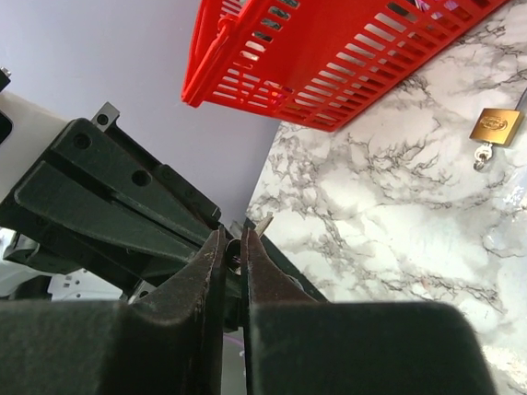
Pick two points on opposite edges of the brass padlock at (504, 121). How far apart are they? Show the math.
True span ≈ 3.5 cm
Edge pixels: (483, 111), (517, 128)
Span in the image = √((517 - 483)² + (128 - 111)²) = 38 px
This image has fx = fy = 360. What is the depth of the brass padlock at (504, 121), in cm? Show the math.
Depth = focal length · true span / span in the image = 360 · 3.5 / 38 = 33.2 cm
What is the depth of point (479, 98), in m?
0.361
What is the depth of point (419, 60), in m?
0.424
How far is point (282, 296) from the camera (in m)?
0.082
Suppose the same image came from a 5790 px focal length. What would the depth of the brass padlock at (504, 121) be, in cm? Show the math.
Depth = focal length · true span / span in the image = 5790 · 3.5 / 38 = 533.3 cm
